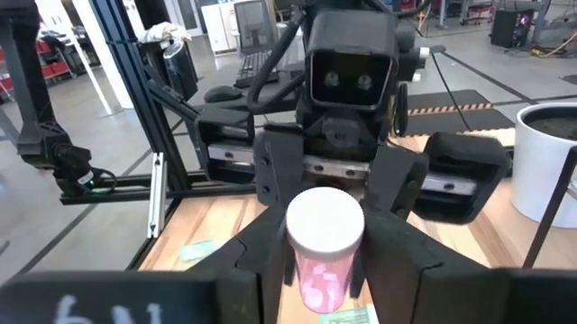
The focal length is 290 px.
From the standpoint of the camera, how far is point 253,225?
0.082 metres

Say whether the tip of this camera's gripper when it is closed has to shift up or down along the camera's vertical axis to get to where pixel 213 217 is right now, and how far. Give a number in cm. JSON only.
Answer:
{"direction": "down", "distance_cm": 8.0}

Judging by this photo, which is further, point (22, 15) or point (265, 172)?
point (22, 15)

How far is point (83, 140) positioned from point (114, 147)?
0.595 meters

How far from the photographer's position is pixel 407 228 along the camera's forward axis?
81 millimetres

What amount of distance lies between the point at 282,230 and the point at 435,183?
0.124 metres

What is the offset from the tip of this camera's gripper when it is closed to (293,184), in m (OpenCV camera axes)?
(-0.010, -0.007, 0.049)

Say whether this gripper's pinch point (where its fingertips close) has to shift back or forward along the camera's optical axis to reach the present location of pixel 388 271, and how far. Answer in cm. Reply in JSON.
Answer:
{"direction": "back", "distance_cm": 3.3}

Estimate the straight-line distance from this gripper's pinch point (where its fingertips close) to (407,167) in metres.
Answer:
0.067

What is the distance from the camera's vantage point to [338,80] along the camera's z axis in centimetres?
16.3

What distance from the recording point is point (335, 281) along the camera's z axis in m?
0.105

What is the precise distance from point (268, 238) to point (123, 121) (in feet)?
13.988

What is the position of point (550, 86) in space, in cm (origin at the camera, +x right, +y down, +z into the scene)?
(252.1, -75.3, 280.7)

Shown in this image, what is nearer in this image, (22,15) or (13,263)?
(22,15)

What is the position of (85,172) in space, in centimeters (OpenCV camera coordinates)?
(-44.7, 1.9, 62.1)

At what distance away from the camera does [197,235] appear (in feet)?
1.627

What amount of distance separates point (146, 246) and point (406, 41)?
1.636ft

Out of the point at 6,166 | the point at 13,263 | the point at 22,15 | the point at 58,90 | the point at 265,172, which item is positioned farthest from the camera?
the point at 58,90

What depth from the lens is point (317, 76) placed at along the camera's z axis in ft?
0.532

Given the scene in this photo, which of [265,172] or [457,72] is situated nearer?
[265,172]

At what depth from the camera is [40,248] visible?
184.6 centimetres

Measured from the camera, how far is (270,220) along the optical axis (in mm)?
85

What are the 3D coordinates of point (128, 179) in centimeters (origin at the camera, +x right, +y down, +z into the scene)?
(-36.8, 3.6, 64.9)

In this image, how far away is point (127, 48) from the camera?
0.451m

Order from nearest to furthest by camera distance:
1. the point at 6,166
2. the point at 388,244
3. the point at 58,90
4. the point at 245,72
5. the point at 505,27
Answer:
1. the point at 388,244
2. the point at 245,72
3. the point at 6,166
4. the point at 505,27
5. the point at 58,90

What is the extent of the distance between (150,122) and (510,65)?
168.81 inches

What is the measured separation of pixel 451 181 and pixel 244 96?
0.795m
